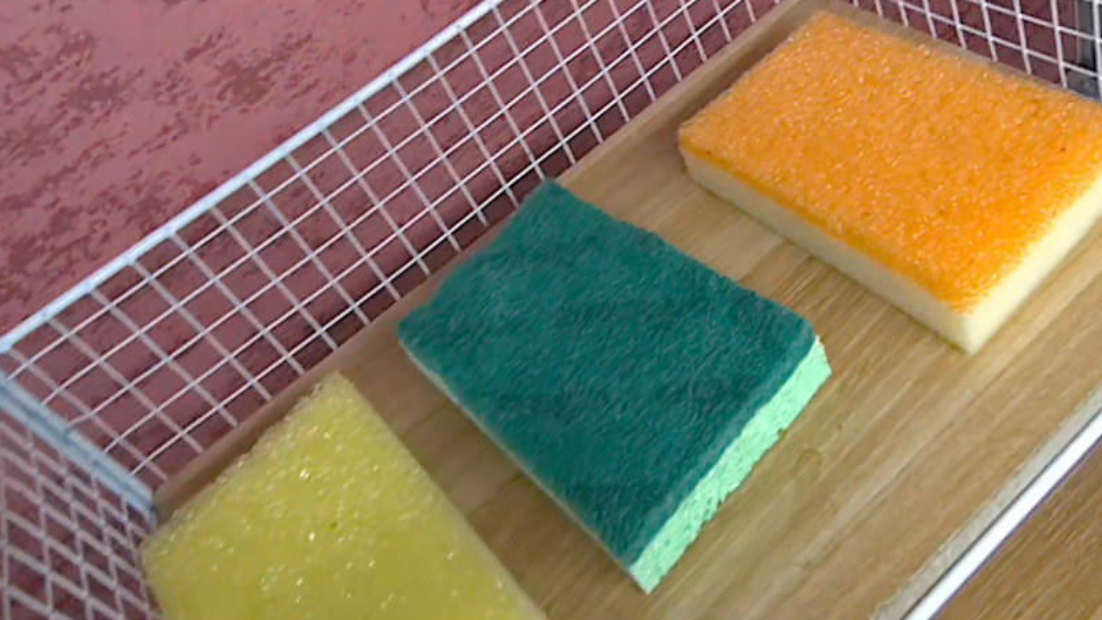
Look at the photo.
In the camera's view, which way would the green sponge @ (629, 371) need to slide to line up with the yellow sponge @ (336, 598): right or left?
a) right b) left
b
Suppose the green sponge @ (629, 371) leans over sideways onto the yellow sponge @ (336, 598). Which side of the green sponge @ (629, 371) should be propped, left or right, camera's view?
a) right b) left
b
